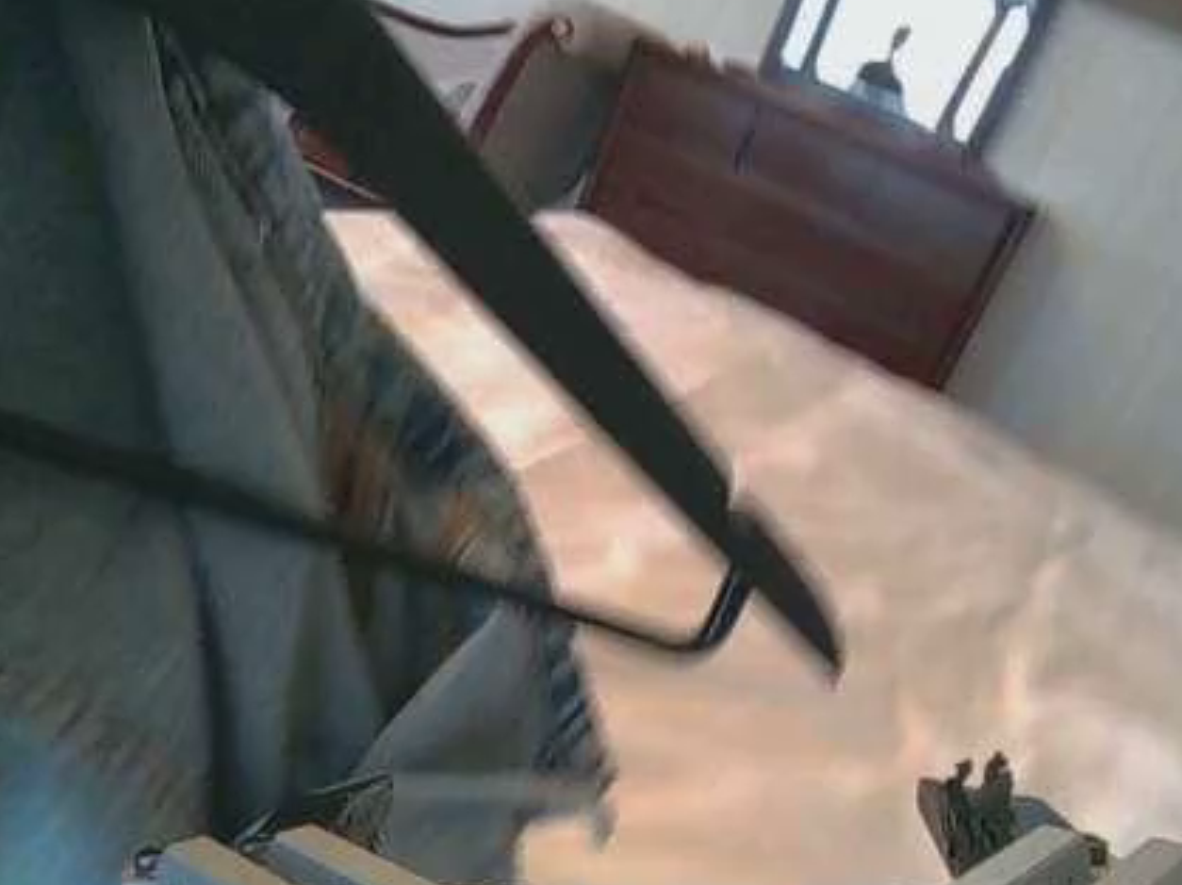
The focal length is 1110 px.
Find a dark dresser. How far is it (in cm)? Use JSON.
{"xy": [810, 204], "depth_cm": 288.8}
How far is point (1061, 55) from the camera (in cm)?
297.8
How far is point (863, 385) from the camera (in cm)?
139.2
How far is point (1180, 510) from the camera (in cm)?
315.2
